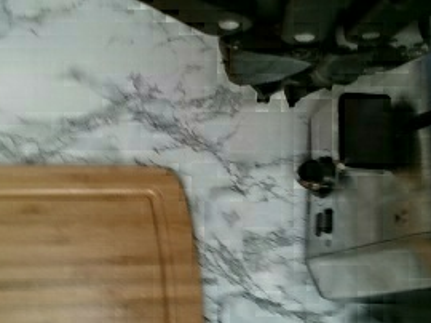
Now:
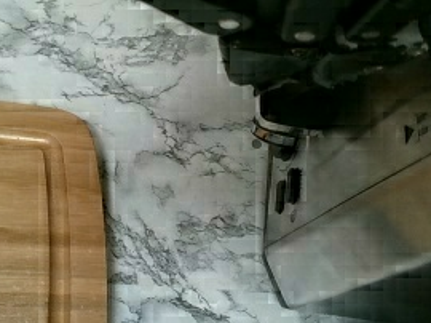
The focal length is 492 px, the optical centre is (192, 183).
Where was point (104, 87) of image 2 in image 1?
[182, 140]
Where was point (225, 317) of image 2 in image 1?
[281, 304]
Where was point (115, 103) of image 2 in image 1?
[191, 152]
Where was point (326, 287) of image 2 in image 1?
[350, 292]
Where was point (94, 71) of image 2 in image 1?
[174, 128]
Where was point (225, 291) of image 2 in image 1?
[279, 286]
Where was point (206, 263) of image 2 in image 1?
[265, 266]
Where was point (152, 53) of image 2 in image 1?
[215, 109]
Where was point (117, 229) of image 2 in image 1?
[201, 247]
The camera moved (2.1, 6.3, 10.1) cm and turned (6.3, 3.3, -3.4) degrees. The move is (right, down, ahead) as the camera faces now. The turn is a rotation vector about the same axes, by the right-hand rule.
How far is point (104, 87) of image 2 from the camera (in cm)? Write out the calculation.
Match in image 1: (182, 140)
Lens distortion: small
Corrected for the turn = (182, 140) rotated by (-6.3, -3.3, 3.4) degrees = (155, 193)
Disparity in y = 193 - 87 = 106 px
Pixels from centre = 193 - 183 = 10 px
Depth = (focal length * move down - pixels from centre * move ahead) / disparity = (492 * 6.3 - 10 * 10.1) / 106 = (3099.6 - 101) / 106 = 2998.6 / 106 = 28.3 cm
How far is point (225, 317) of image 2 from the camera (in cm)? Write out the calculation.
Match in image 1: (281, 304)
Lens distortion: small
Corrected for the turn = (281, 304) rotated by (-6.3, -3.3, 3.4) degrees = (245, 366)
Disparity in y = 366 - 317 = 49 px
Pixels from centre = 366 - 183 = 183 px
Depth = (focal length * move down - pixels from centre * move ahead) / disparity = (492 * 6.3 - 183 * 10.1) / 49 = (3099.6 - 1848.3) / 49 = 1251.3 / 49 = 25.5 cm
